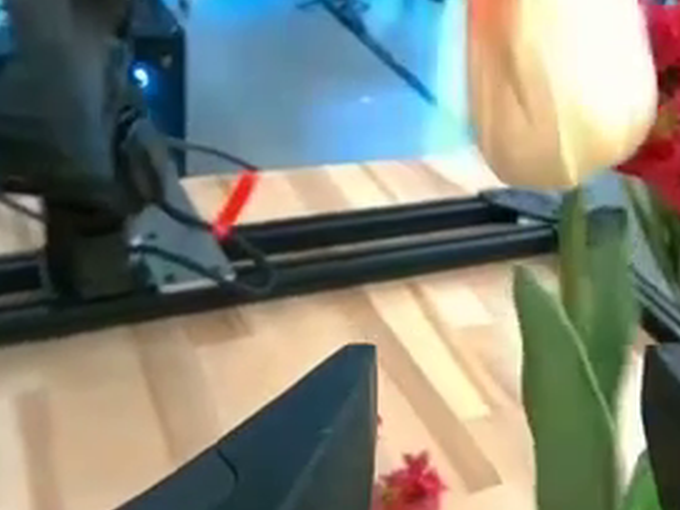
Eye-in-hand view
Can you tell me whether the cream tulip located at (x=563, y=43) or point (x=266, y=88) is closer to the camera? cream tulip located at (x=563, y=43)
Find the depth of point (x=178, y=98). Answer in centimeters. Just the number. 216.6
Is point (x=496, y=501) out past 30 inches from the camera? No.
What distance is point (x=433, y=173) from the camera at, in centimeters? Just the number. 76.7
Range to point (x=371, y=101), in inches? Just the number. 119.3
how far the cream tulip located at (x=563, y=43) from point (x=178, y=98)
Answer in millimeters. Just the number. 2126
